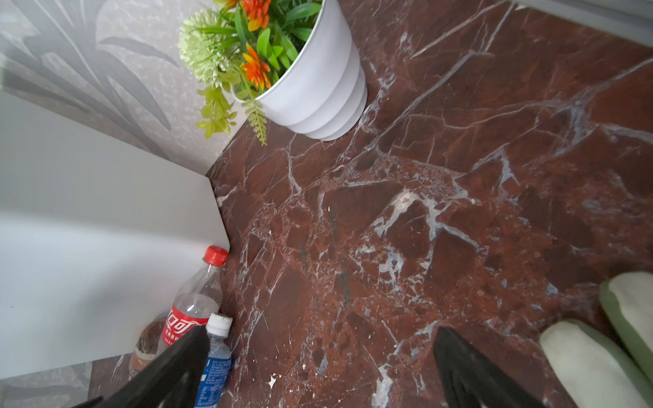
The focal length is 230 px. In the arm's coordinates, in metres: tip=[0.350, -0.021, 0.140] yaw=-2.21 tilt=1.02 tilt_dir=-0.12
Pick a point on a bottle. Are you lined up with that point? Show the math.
Bottle: at (218, 360)
Where the gripper would land, going straight down: (414, 317)
Gap right in the image ≈ -0.235 m
Gap up in the image ≈ -0.051 m
Image right, in the arm's axes = (cos(yaw), sin(yaw)) = (cos(-2.21), sin(-2.21)) = (-0.597, -0.803)
Image up, in the arm's axes = (-sin(yaw), cos(yaw)) = (0.803, -0.597)
Move = gap right × image right + gap up × image up = -0.235 × (-0.597, -0.803) + (-0.051) × (0.803, -0.597) = (0.099, 0.219) m
New position = tip + move = (0.350, -0.021) + (0.099, 0.219) = (0.449, 0.198) m
Distance to move = √(0.099² + 0.219²) = 0.240 m
Lined up (within 0.02 m)? 0.240 ≥ 0.02, so no
